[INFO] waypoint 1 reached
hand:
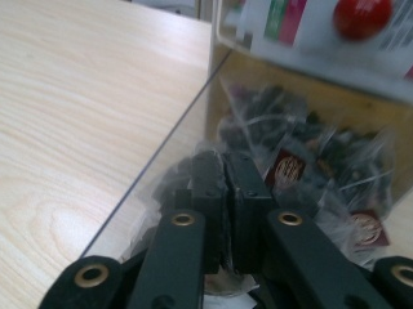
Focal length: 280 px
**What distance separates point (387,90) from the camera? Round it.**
5 inches

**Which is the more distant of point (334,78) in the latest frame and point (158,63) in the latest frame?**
point (158,63) in the latest frame

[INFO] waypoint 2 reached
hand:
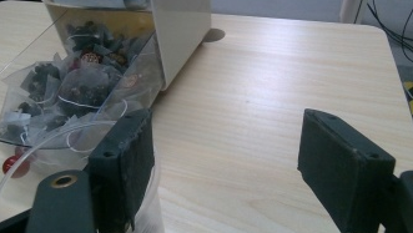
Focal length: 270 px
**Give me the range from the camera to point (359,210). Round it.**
3 inches

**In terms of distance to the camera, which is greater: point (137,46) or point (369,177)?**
point (137,46)

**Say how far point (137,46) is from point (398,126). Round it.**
10 inches

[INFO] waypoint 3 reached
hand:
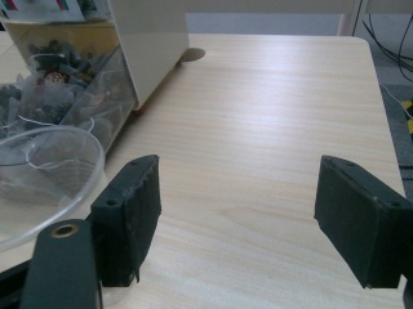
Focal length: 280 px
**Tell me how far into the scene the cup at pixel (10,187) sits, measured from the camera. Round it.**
8 inches

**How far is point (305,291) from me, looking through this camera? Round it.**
6 inches

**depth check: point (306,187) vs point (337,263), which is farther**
point (306,187)

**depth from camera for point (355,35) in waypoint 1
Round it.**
4 inches

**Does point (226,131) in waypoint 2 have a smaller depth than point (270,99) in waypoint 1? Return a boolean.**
false

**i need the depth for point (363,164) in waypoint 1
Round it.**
6 inches

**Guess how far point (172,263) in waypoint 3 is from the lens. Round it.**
7 inches

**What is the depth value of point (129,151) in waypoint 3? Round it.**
11 inches

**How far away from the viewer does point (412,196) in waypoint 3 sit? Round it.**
38 inches

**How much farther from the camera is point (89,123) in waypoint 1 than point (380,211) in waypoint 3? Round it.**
7 inches

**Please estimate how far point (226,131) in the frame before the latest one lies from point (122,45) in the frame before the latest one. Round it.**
5 inches

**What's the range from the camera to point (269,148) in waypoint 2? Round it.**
10 inches

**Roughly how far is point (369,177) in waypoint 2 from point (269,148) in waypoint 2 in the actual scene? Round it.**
7 inches

